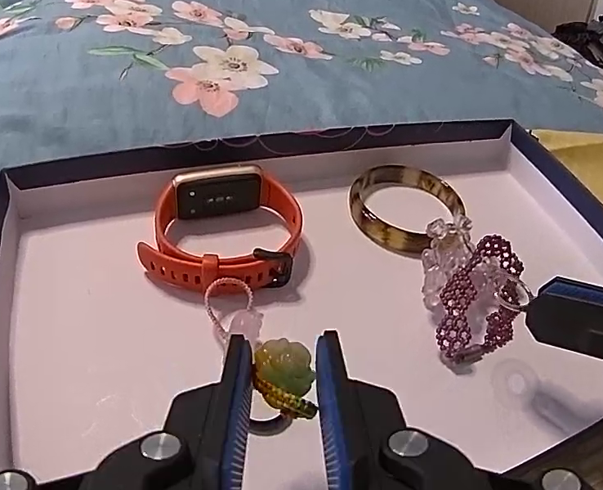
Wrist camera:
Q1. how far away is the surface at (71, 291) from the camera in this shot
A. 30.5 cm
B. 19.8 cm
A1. B. 19.8 cm

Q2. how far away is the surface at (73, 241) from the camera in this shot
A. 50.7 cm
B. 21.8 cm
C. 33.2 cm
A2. B. 21.8 cm

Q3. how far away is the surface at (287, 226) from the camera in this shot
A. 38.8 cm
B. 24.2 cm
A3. B. 24.2 cm

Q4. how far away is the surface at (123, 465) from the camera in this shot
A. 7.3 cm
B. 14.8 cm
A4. A. 7.3 cm

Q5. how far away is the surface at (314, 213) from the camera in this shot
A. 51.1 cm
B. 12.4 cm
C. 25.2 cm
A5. C. 25.2 cm

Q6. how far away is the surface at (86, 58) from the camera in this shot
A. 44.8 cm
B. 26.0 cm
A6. A. 44.8 cm

